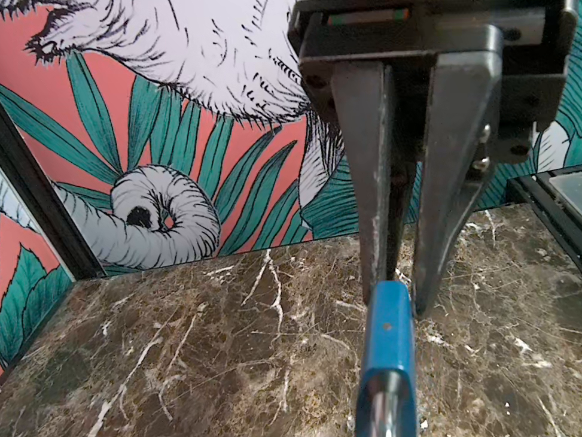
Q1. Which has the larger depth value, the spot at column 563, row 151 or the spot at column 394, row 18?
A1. the spot at column 563, row 151

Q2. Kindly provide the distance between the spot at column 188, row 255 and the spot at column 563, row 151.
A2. 66.6 cm

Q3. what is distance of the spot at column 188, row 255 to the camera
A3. 75.7 cm

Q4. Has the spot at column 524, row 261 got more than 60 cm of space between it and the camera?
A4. no

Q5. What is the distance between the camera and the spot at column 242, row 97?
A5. 61.9 cm

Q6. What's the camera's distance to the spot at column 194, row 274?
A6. 64.3 cm

